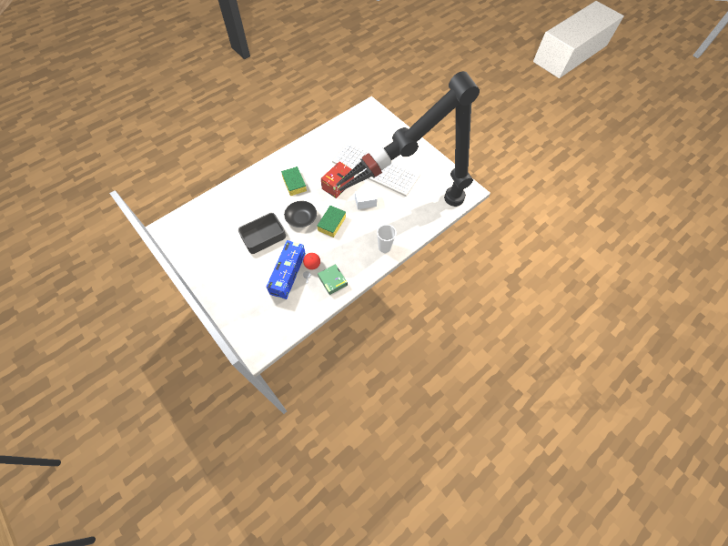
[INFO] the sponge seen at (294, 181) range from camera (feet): 5.4
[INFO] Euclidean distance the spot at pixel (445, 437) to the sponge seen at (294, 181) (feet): 4.4
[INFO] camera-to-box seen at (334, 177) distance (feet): 5.3
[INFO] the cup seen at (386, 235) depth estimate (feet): 5.0
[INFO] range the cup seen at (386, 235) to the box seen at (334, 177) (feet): 1.1
